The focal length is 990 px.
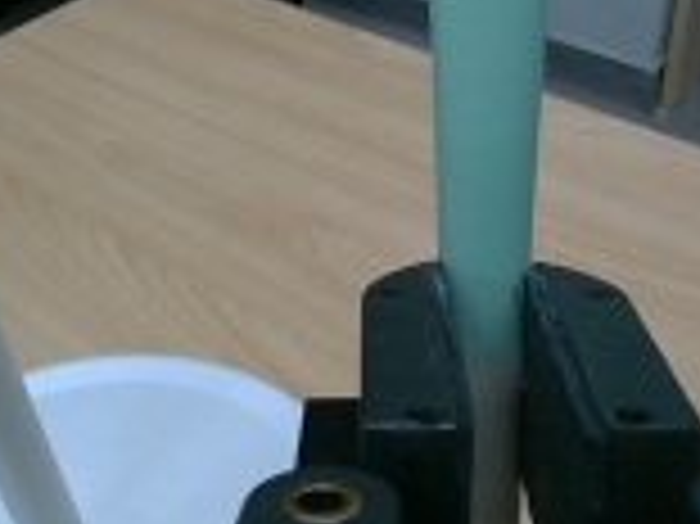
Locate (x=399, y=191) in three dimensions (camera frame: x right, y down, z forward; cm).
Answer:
(2.6, -3.6, 50.9)

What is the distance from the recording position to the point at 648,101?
1626 millimetres

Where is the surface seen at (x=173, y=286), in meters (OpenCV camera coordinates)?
(-0.081, 0.012, 0.463)

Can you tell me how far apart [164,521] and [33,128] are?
0.304m

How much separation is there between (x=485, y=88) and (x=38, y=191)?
18.69 inches

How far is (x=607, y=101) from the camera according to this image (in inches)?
65.76

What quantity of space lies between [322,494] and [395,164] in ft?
1.517

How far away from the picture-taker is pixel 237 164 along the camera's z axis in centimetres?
53.7

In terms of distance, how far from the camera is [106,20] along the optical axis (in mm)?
676

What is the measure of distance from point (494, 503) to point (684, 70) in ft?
5.234

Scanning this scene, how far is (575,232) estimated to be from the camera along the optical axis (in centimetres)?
47.4

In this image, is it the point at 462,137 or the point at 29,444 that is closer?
the point at 462,137

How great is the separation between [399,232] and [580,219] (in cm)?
9.0

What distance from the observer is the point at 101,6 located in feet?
2.271

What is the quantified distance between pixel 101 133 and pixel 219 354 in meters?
0.199

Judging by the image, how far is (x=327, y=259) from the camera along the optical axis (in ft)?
1.545

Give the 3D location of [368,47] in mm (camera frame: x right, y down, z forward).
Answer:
(13, -136, 628)

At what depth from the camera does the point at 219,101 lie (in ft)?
1.925

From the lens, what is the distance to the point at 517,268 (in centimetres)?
10.2
